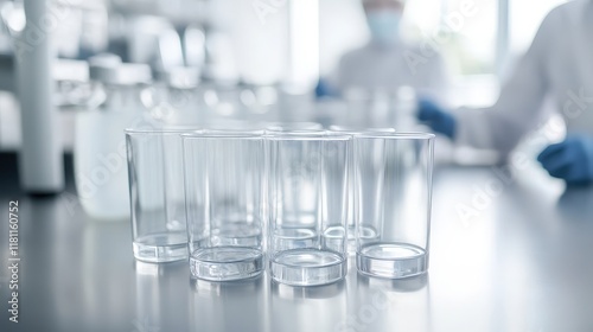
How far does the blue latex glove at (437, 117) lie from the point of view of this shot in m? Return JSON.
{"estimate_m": 2.14}
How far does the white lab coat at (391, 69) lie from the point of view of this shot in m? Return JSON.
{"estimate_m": 2.89}
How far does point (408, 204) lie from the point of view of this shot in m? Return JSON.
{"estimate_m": 1.15}
